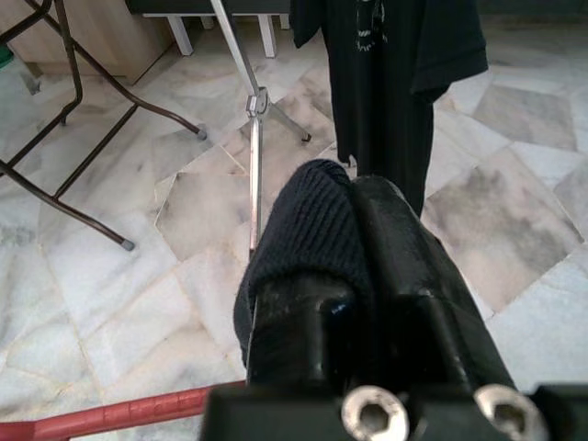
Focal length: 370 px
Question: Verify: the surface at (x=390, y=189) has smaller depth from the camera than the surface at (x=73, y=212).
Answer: Yes

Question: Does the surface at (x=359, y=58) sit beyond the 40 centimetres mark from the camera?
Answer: Yes

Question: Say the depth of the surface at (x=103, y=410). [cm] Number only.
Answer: 21.3

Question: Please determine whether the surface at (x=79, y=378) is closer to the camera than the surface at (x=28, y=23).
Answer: Yes

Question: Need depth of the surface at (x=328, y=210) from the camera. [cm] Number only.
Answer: 6.7

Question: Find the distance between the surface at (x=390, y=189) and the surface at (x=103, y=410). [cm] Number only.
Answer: 22.2

